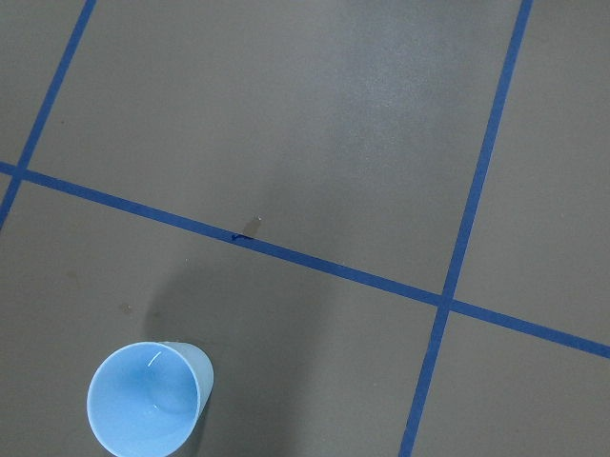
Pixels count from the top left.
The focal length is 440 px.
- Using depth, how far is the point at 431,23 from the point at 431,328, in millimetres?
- Somewhere around 277 mm.
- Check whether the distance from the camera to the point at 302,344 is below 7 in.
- no
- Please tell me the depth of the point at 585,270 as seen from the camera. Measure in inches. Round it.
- Looks like 15 in.
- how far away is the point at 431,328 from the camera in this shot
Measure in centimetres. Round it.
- 37 cm, roughly.
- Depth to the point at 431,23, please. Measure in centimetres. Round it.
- It's roughly 41 cm from the lens.
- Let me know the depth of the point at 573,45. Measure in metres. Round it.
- 0.40 m or so.
